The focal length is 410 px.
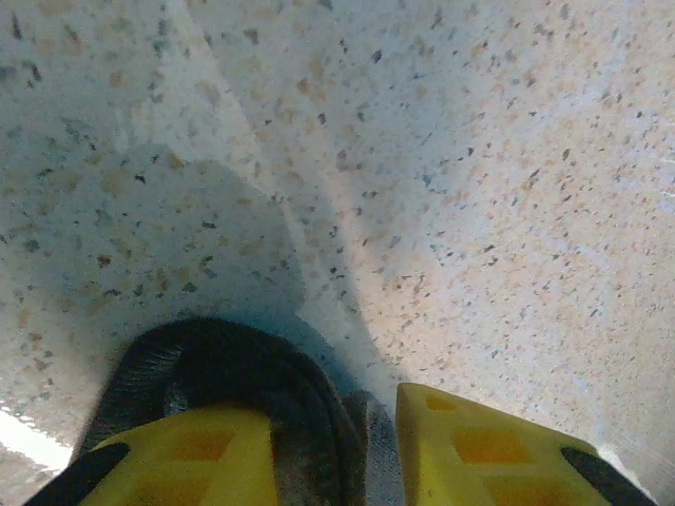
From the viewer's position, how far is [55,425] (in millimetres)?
80

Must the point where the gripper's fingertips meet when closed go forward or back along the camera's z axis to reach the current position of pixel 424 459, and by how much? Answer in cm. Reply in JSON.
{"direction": "back", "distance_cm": 2.8}

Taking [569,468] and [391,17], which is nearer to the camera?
[569,468]

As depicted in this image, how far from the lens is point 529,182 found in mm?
128

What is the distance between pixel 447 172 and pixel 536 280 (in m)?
0.07

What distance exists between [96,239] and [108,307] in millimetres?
14

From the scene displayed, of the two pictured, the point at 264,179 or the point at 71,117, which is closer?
the point at 71,117

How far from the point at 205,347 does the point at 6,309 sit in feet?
0.11

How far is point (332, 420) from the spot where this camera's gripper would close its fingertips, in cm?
1.0

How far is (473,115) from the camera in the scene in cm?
10.5

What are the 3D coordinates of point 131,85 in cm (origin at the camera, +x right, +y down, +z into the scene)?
(-3.3, -2.7, 6.5)

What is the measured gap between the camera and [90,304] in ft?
0.24

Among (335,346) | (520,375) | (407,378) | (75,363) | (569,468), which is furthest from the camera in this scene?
(520,375)

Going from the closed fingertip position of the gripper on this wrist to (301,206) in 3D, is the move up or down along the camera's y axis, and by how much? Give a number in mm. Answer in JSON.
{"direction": "up", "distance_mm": 44}

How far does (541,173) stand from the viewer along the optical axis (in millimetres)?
129

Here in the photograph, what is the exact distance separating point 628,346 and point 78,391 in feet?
0.90

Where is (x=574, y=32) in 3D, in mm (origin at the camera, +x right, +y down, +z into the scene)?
(65, -61, 112)

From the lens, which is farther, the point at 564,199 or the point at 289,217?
the point at 564,199

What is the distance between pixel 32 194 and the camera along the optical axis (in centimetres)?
6.4

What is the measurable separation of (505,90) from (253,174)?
0.07 metres

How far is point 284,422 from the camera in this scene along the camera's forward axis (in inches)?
3.21

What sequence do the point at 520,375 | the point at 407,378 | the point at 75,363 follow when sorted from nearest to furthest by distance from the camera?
the point at 75,363 → the point at 407,378 → the point at 520,375

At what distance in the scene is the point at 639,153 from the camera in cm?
15.7

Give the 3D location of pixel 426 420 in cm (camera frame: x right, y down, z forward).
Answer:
(1.6, 2.9, 7.1)

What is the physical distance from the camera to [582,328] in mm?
194

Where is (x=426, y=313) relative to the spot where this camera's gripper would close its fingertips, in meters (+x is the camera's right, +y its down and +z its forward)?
(0.026, -0.015, 0.034)
